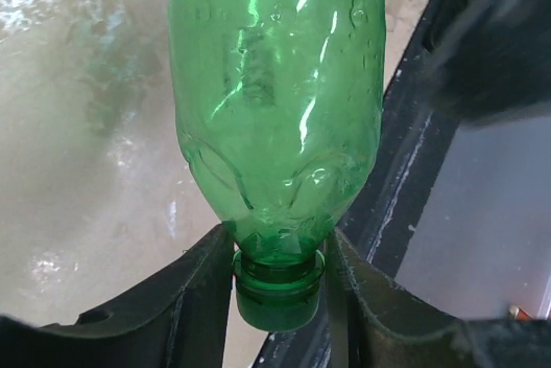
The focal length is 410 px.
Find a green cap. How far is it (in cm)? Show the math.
Pixel: (276, 307)
Opposite edges: (237, 291), (319, 291)
Size in the image = 319 − 237 = 82 px
Physical size ≈ 2.5 cm
Depth = focal length × physical size ÷ size in the image = 410 × 2.5 ÷ 82 = 12.5 cm
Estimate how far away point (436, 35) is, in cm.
40.1
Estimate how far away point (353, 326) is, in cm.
6.8
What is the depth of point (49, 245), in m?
0.215
